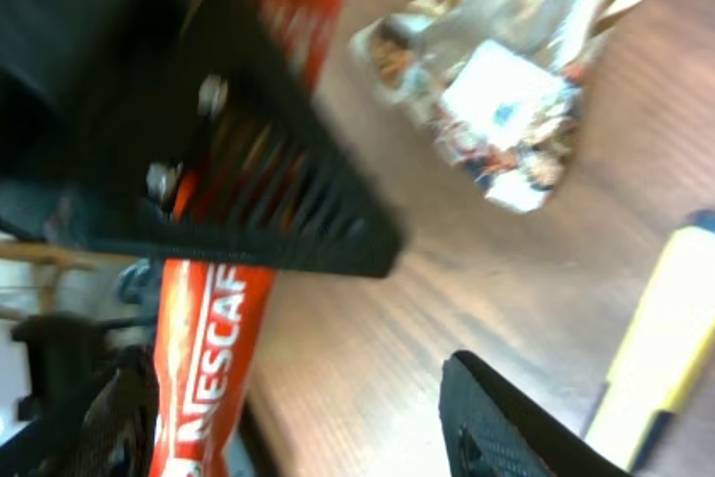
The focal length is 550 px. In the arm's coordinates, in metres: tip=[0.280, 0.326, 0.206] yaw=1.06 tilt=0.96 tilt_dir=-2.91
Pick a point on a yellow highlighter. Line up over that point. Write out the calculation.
Yellow highlighter: pixel (707, 262)
Going straight down, the gripper lands at: (629, 328)
Offset right in the picture ≈ 0.031 m
Offset up in the picture ≈ 0.027 m
Picture right, in the arm's axes = (cos(yaw), sin(yaw)) = (cos(1.06), sin(1.06)) = (0.489, 0.872)
Picture up, in the arm's axes = (-sin(yaw), cos(yaw)) = (-0.872, 0.489)
Move = offset right × picture right + offset up × picture up = 0.031 × (0.489, 0.872) + 0.027 × (-0.872, 0.489) = (-0.008, 0.040) m
New position = tip + move = (0.280, 0.326) + (-0.008, 0.040) = (0.272, 0.366) m
Distance to move = √((-0.008)² + 0.040²) = 0.041 m
Lined up already (within 0.02 m)? 0.041 ≥ 0.02, so no
